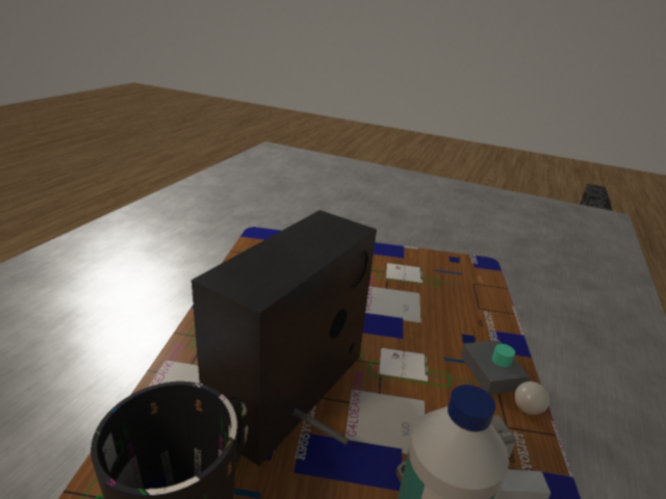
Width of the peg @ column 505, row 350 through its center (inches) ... 0.9 inches
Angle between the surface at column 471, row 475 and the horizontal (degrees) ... 54°
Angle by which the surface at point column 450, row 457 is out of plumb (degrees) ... 36°
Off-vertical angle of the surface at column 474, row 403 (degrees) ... 90°
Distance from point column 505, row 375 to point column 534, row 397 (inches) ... 1.7 inches
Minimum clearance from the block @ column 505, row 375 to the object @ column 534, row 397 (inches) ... 0.4 inches
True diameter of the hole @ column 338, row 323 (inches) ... 1.3 inches
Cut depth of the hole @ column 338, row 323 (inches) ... 0.4 inches
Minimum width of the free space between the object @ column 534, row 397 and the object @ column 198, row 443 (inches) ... 11.4 inches
